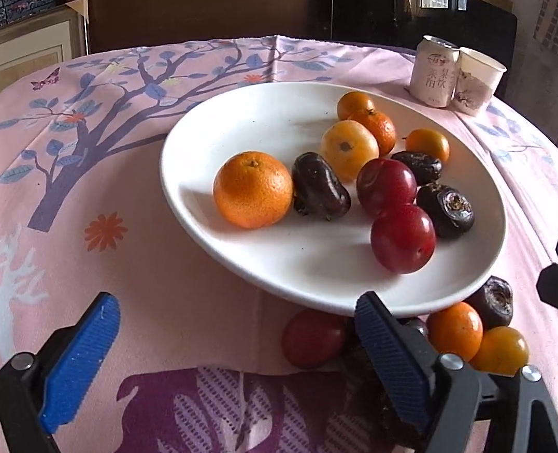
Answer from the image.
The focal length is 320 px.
[INFO] point <457, 288> depth value (m): 0.146
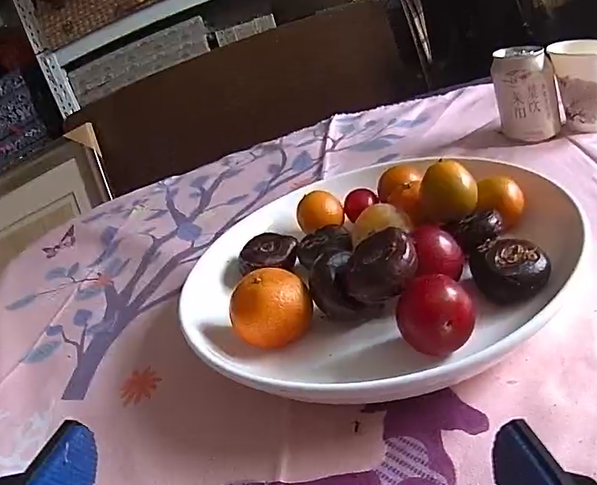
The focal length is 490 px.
[INFO] point <534, 364> depth value (m): 0.216
